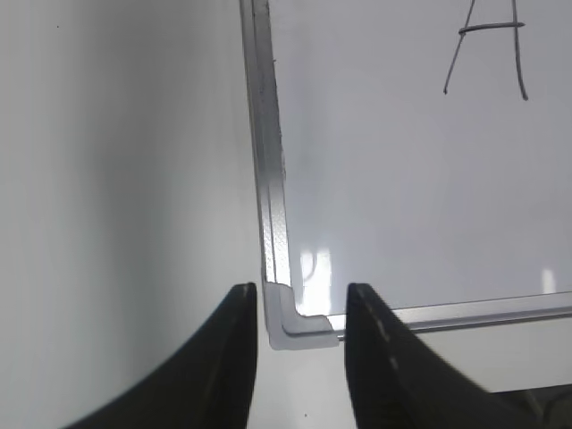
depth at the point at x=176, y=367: 76 millimetres
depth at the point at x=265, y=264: 300 millimetres
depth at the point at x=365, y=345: 95 millimetres
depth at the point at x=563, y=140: 315 millimetres
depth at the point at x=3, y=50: 285 millimetres
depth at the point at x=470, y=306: 314 millimetres
